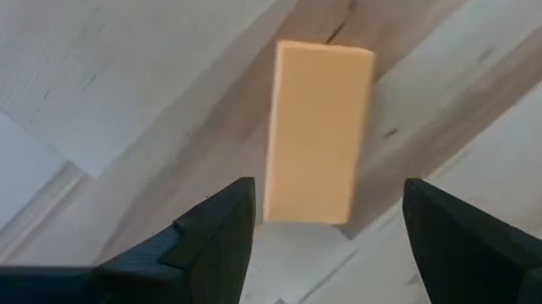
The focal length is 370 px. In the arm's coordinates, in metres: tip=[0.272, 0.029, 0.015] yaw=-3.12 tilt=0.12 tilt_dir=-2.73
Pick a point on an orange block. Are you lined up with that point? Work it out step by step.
Orange block: at (319, 132)
Going straight down, the gripper lands at: (328, 176)
Gap right in the image ≈ -0.003 m
Gap up in the image ≈ 0.015 m
Image right, in the arm's axes = (cos(yaw), sin(yaw)) = (cos(-3.12), sin(-3.12)) = (-1.000, -0.022)
Image up, in the arm's axes = (-sin(yaw), cos(yaw)) = (0.022, -1.000)
Move = gap right × image right + gap up × image up = -0.003 × (-1.000, -0.022) + 0.015 × (0.022, -1.000) = (0.003, -0.015) m
Goal = tip + move = (0.272, 0.029) + (0.003, -0.015) = (0.275, 0.014) m
Length of the move = √(0.003² + (-0.015)²) = 0.015 m
Lined up (within 0.02 m)? 0.015 < 0.02, so yes
